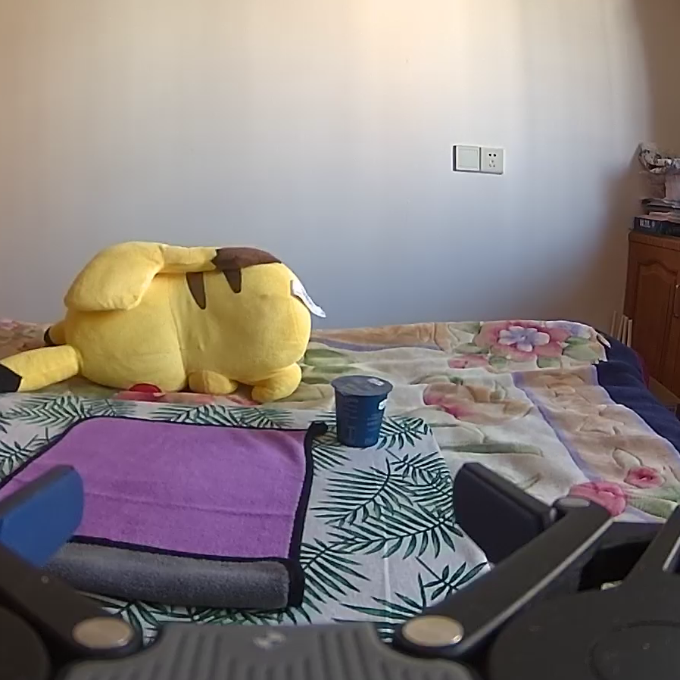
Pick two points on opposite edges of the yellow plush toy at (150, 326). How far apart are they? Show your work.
Physical span ≈ 21.1 cm
Edges: (148, 383), (154, 243)
Apparent span = √((154 − 148)² + (383 − 243)²) = 140 px
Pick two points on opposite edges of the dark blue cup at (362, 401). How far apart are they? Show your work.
Physical span ≈ 8.0 cm
Edges: (362, 375), (362, 447)
Apparent span = 447 − 375 = 72 px
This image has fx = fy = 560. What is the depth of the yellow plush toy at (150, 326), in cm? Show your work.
Depth = focal length × physical span ÷ apparent span = 560 × 21.1 ÷ 140 = 84.4 cm
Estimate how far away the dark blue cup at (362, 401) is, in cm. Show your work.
Depth = focal length × physical span ÷ apparent span = 560 × 8.0 ÷ 72 = 62.2 cm
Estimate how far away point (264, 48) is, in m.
1.63
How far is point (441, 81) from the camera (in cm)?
159.4
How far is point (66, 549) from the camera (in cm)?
37.8
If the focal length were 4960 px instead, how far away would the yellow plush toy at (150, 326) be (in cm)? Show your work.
Depth = focal length × physical span ÷ apparent span = 4960 × 21.1 ÷ 140 = 747.5 cm
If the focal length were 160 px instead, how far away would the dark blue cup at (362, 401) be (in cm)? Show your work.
Depth = focal length × physical span ÷ apparent span = 160 × 8.0 ÷ 72 = 17.8 cm
